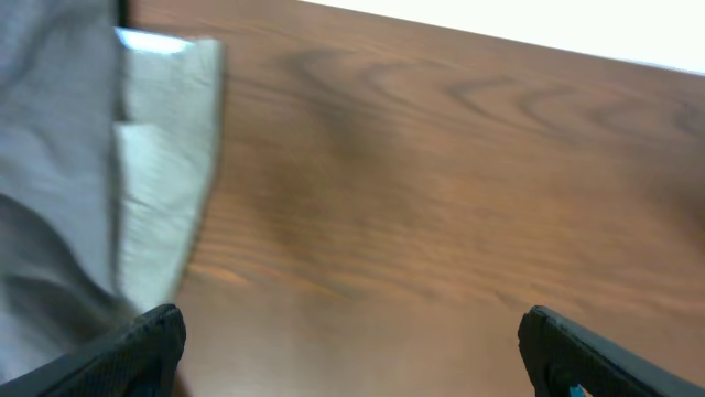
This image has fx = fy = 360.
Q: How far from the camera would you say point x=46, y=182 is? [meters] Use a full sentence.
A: Point x=46, y=182 appears at a camera distance of 0.26 m.
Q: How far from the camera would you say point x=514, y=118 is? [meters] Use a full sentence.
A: Point x=514, y=118 appears at a camera distance of 0.45 m.
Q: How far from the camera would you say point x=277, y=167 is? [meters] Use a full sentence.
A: Point x=277, y=167 appears at a camera distance of 0.37 m.
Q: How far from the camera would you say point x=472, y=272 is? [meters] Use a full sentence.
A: Point x=472, y=272 appears at a camera distance of 0.37 m.
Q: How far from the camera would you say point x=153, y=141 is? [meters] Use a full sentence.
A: Point x=153, y=141 appears at a camera distance of 0.32 m.
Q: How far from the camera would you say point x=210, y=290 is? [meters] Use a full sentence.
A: Point x=210, y=290 appears at a camera distance of 0.32 m.
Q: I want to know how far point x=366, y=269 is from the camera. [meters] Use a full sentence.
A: The camera is separated from point x=366, y=269 by 0.35 m.
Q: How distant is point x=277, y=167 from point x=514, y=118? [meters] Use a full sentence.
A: Point x=514, y=118 and point x=277, y=167 sit about 0.30 m from each other.
